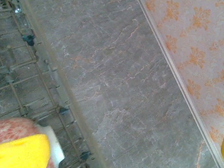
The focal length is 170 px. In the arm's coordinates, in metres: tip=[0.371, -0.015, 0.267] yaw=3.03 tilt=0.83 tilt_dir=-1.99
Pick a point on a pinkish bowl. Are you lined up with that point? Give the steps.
Pinkish bowl: pixel (11, 125)
Where the gripper would land, going straight down: (93, 137)
Error right in the picture: about -0.099 m
Error up in the picture: about 0.014 m
Picture right, in the arm's axes = (cos(yaw), sin(yaw)) = (cos(3.03), sin(3.03)) = (-0.994, 0.111)
Picture up, in the arm's axes = (-sin(yaw), cos(yaw)) = (-0.111, -0.994)
Move = error right * picture right + error up * picture up = -0.099 * (-0.994, 0.111) + 0.014 * (-0.111, -0.994) = (0.097, -0.025) m
Target = tip + move = (0.371, -0.015) + (0.097, -0.025) = (0.468, -0.040) m
Distance to move = sqrt(0.097^2 + (-0.025)^2) = 0.100 m
Lined up (within 0.02 m)? 0.100 >= 0.02, so no
